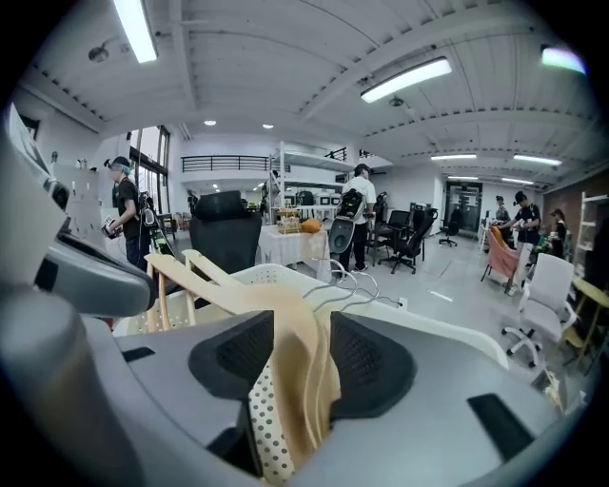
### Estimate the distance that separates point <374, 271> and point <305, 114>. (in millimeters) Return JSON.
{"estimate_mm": 3005}

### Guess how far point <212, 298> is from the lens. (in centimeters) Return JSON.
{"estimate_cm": 14.6}

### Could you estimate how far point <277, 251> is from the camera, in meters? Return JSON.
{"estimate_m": 1.307}

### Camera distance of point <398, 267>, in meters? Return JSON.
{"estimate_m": 2.173}

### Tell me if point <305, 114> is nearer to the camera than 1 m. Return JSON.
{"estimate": false}

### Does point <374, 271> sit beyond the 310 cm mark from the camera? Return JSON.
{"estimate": false}

